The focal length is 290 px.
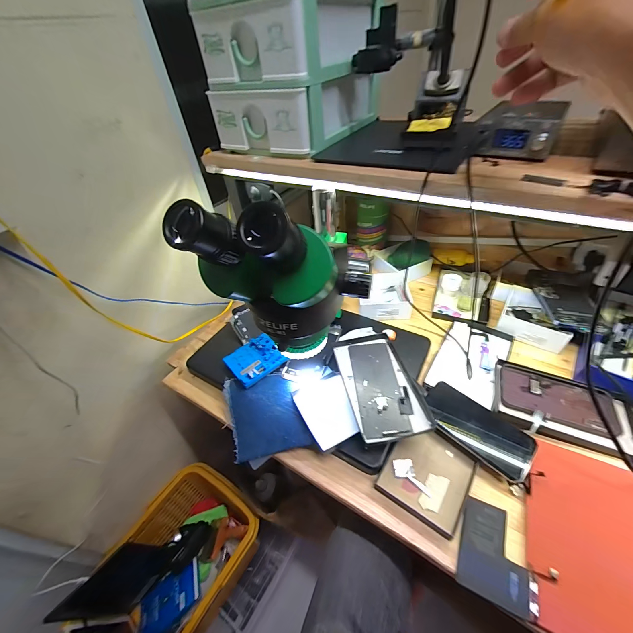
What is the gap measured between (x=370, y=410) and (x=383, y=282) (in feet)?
1.10

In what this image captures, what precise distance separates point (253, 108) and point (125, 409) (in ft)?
1.85

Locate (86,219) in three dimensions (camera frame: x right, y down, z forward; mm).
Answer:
(-358, -150, 452)

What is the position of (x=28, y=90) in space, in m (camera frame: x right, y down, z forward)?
(-0.336, -0.264, 0.340)

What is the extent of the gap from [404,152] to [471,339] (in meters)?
0.34

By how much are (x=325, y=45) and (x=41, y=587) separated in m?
1.02

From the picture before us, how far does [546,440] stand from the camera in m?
0.38

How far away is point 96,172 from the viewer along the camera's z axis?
0.46 meters

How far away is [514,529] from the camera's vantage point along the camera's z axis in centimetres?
33.0

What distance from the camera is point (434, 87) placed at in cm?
39.8

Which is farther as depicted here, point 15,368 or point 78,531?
point 78,531

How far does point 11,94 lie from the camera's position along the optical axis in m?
0.32

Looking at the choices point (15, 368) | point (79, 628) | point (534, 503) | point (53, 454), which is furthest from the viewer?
point (79, 628)

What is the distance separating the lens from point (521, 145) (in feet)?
1.13

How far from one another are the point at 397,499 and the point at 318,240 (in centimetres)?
33.2

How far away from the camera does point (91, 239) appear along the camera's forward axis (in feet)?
1.55

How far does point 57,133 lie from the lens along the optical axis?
1.239 ft

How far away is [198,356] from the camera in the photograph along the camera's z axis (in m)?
0.54

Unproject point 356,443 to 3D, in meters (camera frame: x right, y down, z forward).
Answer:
(0.055, 0.173, 0.396)

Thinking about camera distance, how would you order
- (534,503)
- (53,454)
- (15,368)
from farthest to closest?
1. (53,454)
2. (15,368)
3. (534,503)

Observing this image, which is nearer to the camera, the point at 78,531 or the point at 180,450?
the point at 78,531

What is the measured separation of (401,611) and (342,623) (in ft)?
0.27

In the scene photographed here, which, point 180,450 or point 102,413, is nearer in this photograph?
point 102,413
